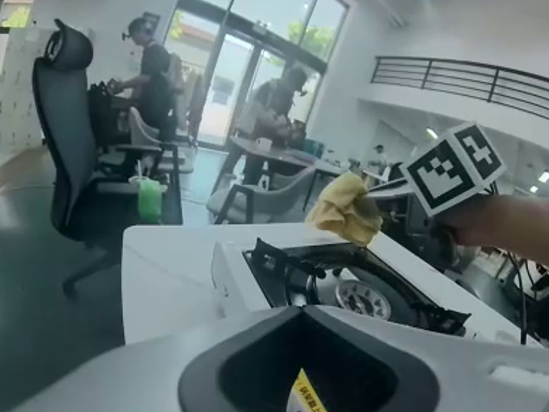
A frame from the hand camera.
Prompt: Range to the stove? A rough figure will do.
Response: 246 mm

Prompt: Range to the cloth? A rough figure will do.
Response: 329 mm

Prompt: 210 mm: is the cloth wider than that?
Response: no

